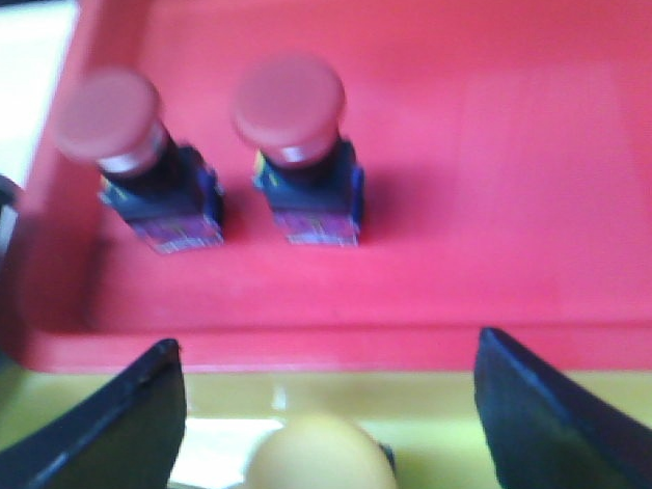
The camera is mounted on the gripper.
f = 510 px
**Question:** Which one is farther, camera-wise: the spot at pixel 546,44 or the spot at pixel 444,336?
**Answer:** the spot at pixel 546,44

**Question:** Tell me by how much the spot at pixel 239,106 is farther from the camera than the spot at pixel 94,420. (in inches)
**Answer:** 3.6 inches

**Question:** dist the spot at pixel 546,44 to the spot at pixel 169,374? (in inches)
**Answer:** 10.1 inches

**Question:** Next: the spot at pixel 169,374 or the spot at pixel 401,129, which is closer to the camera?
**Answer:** the spot at pixel 169,374

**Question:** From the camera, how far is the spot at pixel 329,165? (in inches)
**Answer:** 7.4 inches

